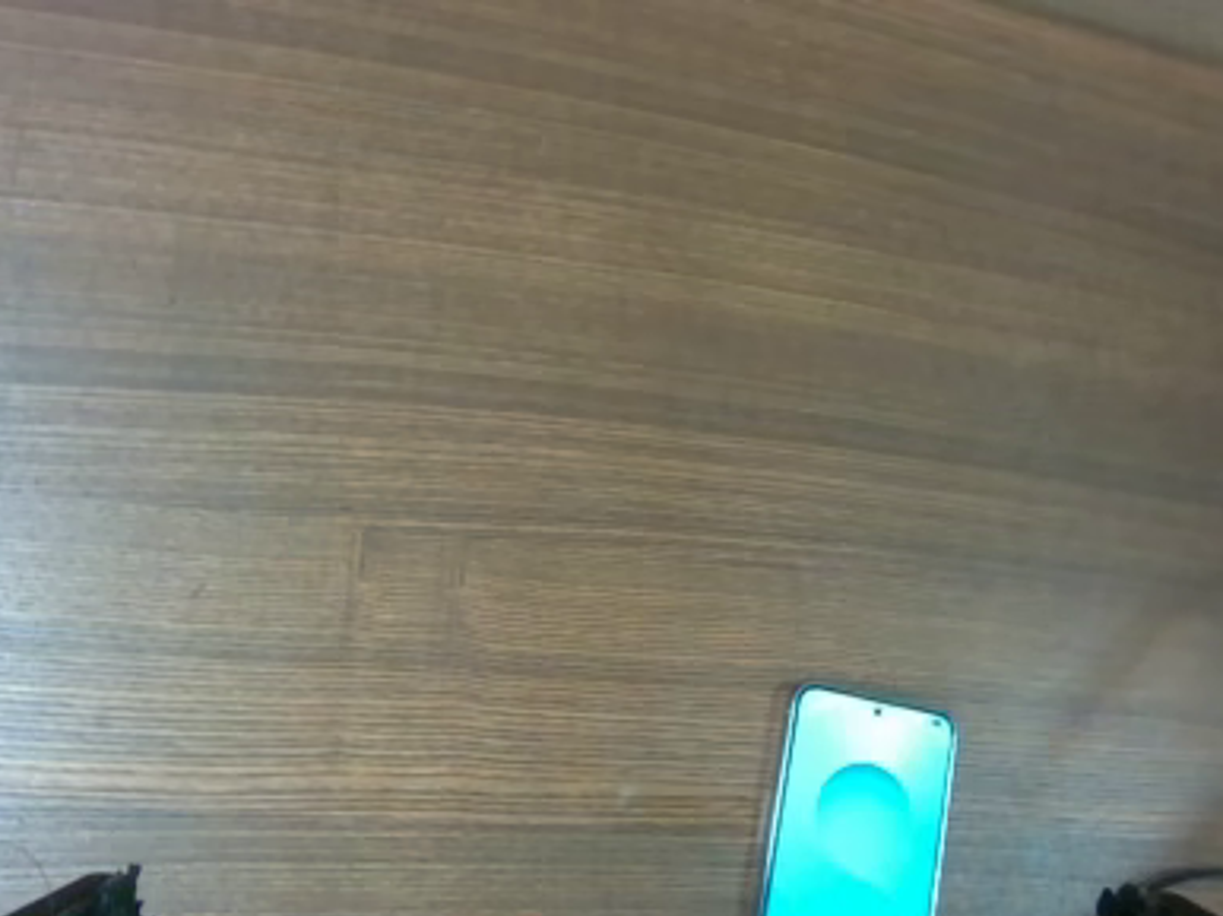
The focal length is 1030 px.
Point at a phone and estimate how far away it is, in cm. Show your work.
Position in the image: (866, 781)
Endpoints: (765, 880), (932, 903)
Span in the image = √((932 - 765)² + (903 - 880)²) = 169 px
Physical span ≈ 6.7 cm
Depth = focal length × physical span / span in the image = 1030 × 6.7 / 169 = 40.8 cm
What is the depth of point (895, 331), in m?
0.448
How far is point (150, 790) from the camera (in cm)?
34.1
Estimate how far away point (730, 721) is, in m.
0.398
